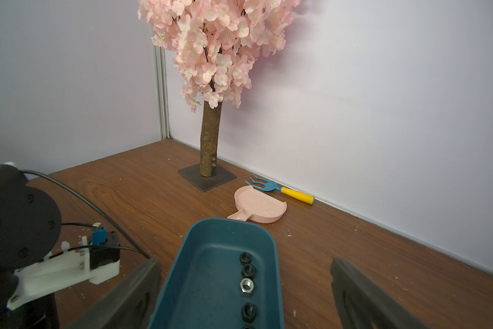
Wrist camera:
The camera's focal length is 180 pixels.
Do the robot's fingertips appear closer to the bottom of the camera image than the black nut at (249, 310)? no
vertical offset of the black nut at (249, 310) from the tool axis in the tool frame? 0.245 m down
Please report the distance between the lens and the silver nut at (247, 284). 0.337 m
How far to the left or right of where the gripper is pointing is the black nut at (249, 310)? 0.010 m right
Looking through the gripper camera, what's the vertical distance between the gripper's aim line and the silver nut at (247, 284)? 0.244 m down
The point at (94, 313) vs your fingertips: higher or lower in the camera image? lower
